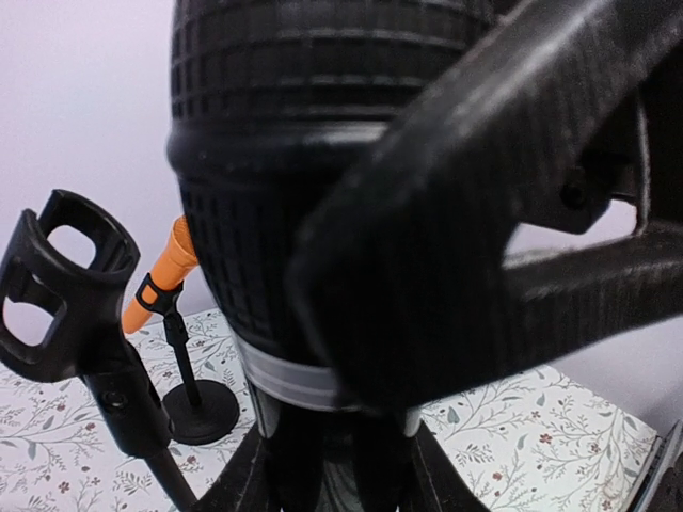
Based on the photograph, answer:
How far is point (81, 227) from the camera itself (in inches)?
3.73

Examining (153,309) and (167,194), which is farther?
(167,194)

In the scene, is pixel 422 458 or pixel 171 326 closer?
pixel 422 458

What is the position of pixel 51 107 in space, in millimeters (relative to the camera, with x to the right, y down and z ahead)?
(-463, -232, 430)

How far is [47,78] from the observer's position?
40.9 cm

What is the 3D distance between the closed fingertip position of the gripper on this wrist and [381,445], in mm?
36

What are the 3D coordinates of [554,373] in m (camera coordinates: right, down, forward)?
(0.353, 0.201, 0.500)

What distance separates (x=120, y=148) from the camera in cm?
51.8

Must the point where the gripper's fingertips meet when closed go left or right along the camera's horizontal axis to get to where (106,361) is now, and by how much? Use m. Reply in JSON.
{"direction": "left", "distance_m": 0.070}

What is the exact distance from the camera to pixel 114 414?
95 millimetres

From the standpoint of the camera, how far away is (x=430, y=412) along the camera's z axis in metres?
0.45

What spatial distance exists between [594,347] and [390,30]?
64.8 cm

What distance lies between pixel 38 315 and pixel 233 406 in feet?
1.40

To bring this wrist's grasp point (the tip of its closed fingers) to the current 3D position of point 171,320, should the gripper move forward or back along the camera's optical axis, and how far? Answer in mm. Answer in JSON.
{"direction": "forward", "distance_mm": 272}

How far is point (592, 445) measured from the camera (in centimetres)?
35.7

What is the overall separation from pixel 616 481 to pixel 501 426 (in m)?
0.18

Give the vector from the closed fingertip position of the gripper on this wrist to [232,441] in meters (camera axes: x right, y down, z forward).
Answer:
(-0.133, 0.185, 0.305)

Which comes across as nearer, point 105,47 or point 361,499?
point 361,499

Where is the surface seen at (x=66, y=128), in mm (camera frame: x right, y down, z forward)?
(-443, -200, 456)

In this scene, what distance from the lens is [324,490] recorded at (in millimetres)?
67

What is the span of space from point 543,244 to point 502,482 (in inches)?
15.43

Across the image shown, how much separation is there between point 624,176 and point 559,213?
21mm

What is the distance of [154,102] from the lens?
52.4cm

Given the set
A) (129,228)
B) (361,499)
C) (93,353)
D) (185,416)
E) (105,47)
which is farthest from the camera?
(129,228)

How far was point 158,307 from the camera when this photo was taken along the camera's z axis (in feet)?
1.16

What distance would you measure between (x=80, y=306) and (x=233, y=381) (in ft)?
1.55

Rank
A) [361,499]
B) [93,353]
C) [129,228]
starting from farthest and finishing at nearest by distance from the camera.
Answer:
[129,228]
[93,353]
[361,499]
